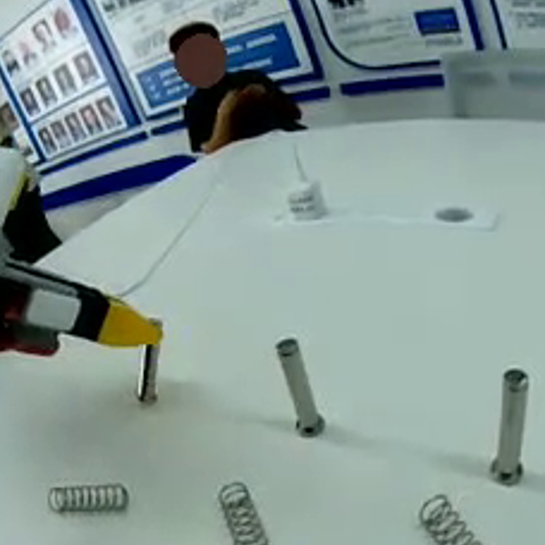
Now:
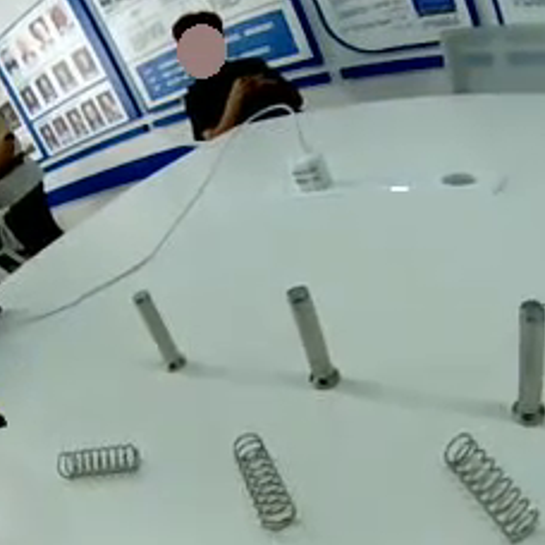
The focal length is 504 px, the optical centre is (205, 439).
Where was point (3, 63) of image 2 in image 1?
[4, 64]
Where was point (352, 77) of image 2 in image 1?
[352, 93]
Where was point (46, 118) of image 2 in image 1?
[45, 121]
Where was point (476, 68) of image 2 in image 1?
[476, 89]
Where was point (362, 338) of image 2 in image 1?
[347, 378]
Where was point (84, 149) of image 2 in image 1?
[82, 154]
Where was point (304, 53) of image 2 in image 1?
[305, 67]
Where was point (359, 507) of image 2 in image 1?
out of view
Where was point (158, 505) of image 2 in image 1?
out of view
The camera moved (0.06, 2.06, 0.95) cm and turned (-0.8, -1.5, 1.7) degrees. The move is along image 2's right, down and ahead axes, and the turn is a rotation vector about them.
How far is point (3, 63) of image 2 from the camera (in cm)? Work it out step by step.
In image 1: (4, 64)
Lens distortion: too large to triangulate
Estimated depth ≈ 271.6 cm
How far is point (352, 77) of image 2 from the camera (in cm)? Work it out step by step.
In image 1: (352, 93)
Lens distortion: too large to triangulate
Estimated depth ≈ 173.5 cm
